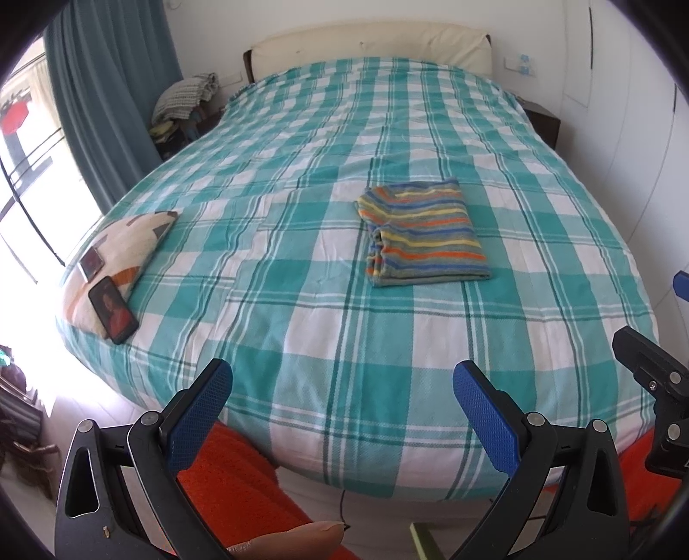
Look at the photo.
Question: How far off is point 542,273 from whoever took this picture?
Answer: ~14.4 inches

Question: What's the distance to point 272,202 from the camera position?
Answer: ~22.9 inches

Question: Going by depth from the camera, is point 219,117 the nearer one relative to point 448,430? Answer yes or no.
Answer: no

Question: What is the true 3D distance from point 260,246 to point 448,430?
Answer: ~17.5 inches

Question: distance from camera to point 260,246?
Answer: ~19.7 inches

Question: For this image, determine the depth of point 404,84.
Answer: ~43.3 inches

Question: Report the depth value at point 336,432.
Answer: ~11.6 inches

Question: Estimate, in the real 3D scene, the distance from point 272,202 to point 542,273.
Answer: ~22.8 inches

